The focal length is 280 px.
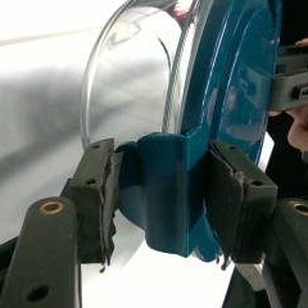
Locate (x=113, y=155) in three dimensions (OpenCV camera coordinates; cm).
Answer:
(-1.5, 0.1, 10.0)

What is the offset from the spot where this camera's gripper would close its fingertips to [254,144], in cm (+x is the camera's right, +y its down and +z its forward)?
(6.5, -1.4, 7.6)

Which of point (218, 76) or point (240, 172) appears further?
point (218, 76)

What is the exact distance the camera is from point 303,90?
0.19m

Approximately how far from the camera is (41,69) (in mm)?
221

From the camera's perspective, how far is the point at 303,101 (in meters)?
0.20

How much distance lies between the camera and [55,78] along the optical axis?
0.23 metres

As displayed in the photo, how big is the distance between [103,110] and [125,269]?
0.13 meters

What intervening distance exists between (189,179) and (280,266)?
37 millimetres

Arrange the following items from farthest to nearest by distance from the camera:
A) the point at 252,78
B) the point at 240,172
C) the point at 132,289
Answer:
the point at 132,289
the point at 252,78
the point at 240,172

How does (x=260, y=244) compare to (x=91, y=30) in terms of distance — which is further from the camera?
(x=91, y=30)

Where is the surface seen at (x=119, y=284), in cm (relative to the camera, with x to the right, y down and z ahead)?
(-2.3, 8.7, 18.3)

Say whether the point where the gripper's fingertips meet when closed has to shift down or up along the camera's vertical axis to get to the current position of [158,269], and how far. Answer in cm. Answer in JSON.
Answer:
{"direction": "down", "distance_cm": 8.0}

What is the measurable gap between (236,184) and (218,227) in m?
0.02

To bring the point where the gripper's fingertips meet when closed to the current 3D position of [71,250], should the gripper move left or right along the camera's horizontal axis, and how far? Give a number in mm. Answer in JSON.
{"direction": "left", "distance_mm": 18}

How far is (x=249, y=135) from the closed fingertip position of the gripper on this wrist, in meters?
0.09

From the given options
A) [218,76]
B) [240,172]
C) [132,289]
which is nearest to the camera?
[240,172]

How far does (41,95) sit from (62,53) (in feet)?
0.19

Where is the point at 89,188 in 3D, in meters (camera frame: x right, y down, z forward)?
(-0.017, 0.009, 0.072)

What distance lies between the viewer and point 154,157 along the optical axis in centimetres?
9.6

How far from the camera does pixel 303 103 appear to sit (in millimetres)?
201

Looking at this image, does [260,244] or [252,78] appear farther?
[252,78]

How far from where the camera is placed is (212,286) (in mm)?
240

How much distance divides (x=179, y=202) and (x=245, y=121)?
9.7 cm

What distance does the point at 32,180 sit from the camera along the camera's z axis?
0.17 m

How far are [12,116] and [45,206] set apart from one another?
14.1 centimetres

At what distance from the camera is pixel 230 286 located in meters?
0.27
